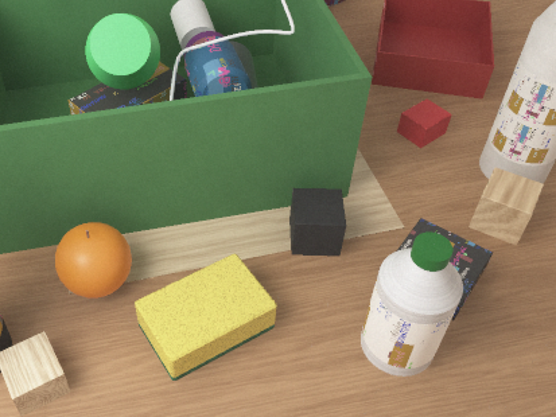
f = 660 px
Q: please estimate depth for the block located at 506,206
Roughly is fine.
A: 716 mm.
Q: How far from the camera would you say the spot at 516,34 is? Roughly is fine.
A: 1026 mm.
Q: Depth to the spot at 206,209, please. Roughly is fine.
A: 727 mm.
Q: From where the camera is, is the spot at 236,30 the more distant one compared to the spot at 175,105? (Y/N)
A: Y.
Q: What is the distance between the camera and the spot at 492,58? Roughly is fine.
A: 891 mm.
